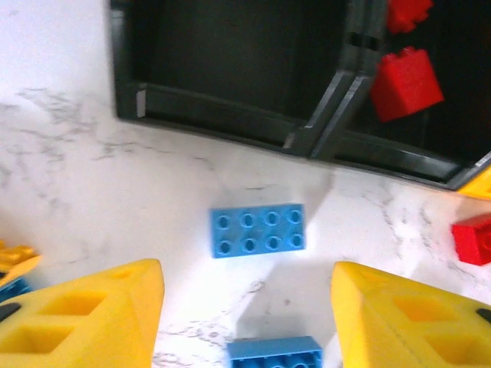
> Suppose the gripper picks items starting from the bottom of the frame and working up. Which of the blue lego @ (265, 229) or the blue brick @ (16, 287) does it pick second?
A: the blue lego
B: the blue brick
A
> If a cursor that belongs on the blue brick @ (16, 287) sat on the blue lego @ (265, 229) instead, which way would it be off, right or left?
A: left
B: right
B
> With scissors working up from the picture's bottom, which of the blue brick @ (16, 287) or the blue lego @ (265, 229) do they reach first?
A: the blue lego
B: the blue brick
B
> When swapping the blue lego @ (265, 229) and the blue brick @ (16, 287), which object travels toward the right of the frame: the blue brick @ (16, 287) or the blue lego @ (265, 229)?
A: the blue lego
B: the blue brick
B
